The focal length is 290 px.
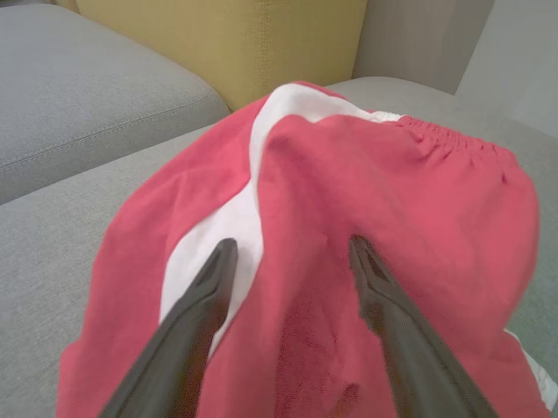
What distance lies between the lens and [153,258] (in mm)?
128

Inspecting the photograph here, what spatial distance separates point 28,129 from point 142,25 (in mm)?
520

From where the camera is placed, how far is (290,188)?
0.344 ft

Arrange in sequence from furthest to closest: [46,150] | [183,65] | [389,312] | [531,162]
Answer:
[183,65]
[46,150]
[531,162]
[389,312]

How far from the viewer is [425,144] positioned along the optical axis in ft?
0.493

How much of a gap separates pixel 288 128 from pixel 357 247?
0.049 m

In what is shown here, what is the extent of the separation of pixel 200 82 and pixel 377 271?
0.593m

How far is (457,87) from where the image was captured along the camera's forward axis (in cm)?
78.6

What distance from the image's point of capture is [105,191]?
27.2cm

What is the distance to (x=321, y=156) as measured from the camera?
10.2 centimetres

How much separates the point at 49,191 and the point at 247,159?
0.831 ft

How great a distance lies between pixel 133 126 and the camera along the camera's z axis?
46.4 centimetres

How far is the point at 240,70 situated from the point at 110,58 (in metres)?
0.276

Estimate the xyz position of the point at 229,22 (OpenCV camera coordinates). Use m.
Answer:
(-0.088, -0.333, 0.517)

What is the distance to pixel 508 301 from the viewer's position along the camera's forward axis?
0.097 m

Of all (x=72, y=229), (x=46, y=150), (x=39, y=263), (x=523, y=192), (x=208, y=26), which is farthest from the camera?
(x=208, y=26)

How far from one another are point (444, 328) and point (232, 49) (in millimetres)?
584

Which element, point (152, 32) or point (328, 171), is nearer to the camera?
point (328, 171)

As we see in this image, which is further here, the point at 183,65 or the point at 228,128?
the point at 183,65

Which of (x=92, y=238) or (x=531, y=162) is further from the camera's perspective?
(x=531, y=162)

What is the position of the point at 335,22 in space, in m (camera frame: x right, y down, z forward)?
(0.109, -0.363, 0.558)

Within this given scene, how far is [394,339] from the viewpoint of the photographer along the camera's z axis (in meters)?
0.066

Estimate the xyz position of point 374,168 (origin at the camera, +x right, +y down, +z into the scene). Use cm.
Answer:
(3.8, -1.6, 11.3)
